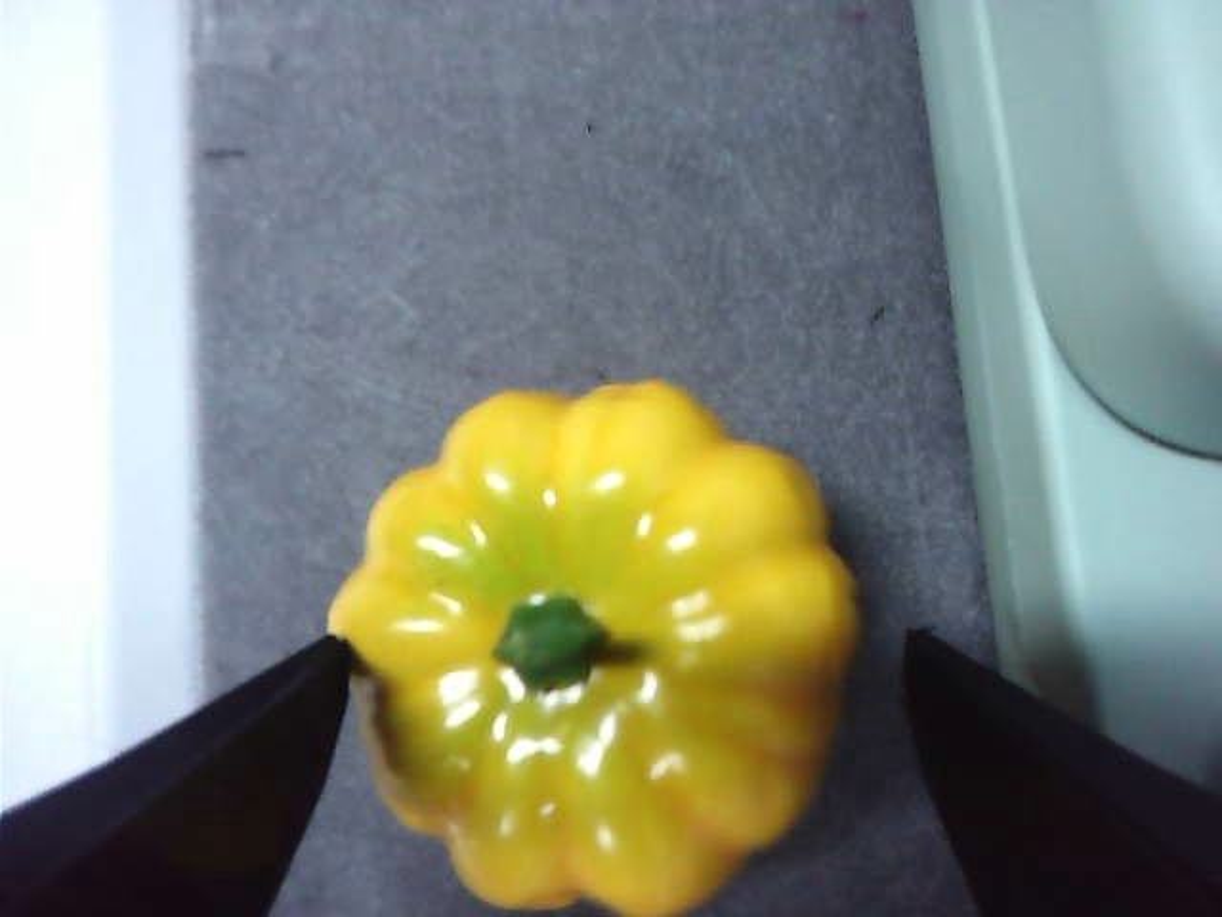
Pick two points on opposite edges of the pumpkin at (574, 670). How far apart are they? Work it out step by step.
Actual size ≈ 6.6 cm
Edge pixels: (417, 828), (787, 458)
Size in pixels = √((787 − 417)² + (828 − 458)²) = 523 px
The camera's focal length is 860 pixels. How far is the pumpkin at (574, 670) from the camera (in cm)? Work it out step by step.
Distance = focal length × actual size / size in pixels = 860 × 6.6 / 523 = 10.9 cm
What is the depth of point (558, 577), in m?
0.108
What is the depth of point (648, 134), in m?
0.183
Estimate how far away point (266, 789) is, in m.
0.100
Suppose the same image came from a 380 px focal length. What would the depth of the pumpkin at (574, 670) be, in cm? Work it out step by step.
Distance = focal length × actual size / size in pixels = 380 × 6.6 / 523 = 4.8 cm
